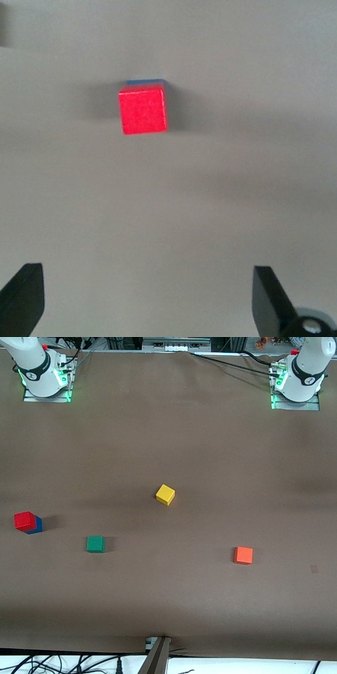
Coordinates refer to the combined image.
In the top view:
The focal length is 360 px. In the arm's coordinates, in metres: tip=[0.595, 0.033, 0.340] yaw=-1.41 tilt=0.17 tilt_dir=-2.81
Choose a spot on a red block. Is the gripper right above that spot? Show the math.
Red block: pixel (144, 111)
Going straight down, the gripper lands at: (158, 119)
Gap right in the image ≈ -0.014 m
Gap up in the image ≈ 0.030 m
Image right, in the arm's axes = (cos(yaw), sin(yaw)) = (cos(-1.41), sin(-1.41)) = (0.160, -0.987)
Image up, in the arm's axes = (-sin(yaw), cos(yaw)) = (0.987, 0.160)
Move = gap right × image right + gap up × image up = -0.014 × (0.160, -0.987) + 0.030 × (0.987, 0.160) = (0.027, 0.019) m
Target = tip + move = (0.595, 0.033) + (0.027, 0.019) = (0.622, 0.052) m
Distance to move = √(0.027² + 0.019²) = 0.033 m
Lined up (within 0.02 m)? 0.033 ≥ 0.02, so no
